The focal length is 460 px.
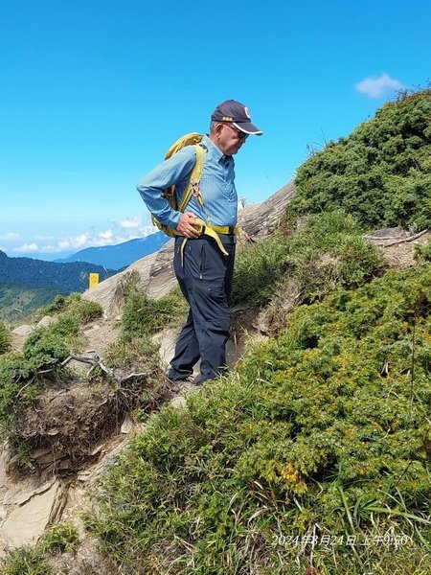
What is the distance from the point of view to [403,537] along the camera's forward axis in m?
2.80

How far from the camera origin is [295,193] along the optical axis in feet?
28.7

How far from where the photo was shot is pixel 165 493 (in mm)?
3600

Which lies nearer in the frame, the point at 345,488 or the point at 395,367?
the point at 345,488

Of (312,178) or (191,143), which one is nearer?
(191,143)

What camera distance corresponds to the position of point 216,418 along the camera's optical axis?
3797 millimetres

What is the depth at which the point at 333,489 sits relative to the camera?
2.98m

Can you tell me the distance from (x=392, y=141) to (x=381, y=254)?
2995 mm

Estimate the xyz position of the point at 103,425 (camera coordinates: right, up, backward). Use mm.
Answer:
(-1245, -1544, -5184)

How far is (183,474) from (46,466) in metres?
2.14

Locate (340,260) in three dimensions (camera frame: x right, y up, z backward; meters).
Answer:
(1.53, 0.33, -5.69)

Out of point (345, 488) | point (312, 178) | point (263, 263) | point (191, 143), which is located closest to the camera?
point (345, 488)

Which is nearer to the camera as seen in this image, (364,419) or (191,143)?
(364,419)

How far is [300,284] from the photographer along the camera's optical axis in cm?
575

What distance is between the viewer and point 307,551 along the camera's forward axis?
292 cm

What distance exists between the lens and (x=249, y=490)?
3283 mm

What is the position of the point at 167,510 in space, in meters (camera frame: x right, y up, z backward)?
(-0.37, -1.69, -3.52)

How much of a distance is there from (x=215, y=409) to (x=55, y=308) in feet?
27.0

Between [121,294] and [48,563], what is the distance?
244 inches

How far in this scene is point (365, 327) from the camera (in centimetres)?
416

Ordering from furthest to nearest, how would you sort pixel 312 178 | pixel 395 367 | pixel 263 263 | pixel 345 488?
pixel 312 178 > pixel 263 263 > pixel 395 367 > pixel 345 488

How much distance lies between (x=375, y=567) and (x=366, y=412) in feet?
3.13

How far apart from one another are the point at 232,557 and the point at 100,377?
107 inches
